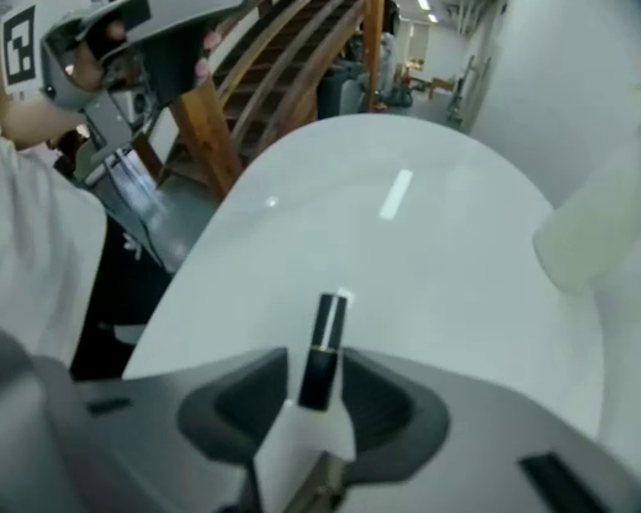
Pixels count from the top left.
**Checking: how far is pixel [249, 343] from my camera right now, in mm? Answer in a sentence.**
Looking through the camera, pixel [249, 343] is about 126 mm away.

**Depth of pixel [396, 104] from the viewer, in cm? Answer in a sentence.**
Relative to the camera, pixel [396, 104] sits at a depth of 246.3 cm.

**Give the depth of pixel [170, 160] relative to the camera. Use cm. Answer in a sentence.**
From the viewpoint of this photo, pixel [170, 160] is 152.8 cm away.

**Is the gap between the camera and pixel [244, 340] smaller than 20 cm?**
Yes.

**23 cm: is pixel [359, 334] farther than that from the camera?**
No.

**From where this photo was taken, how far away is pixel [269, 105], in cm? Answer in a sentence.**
The camera sees pixel [269, 105] at a depth of 114.4 cm.

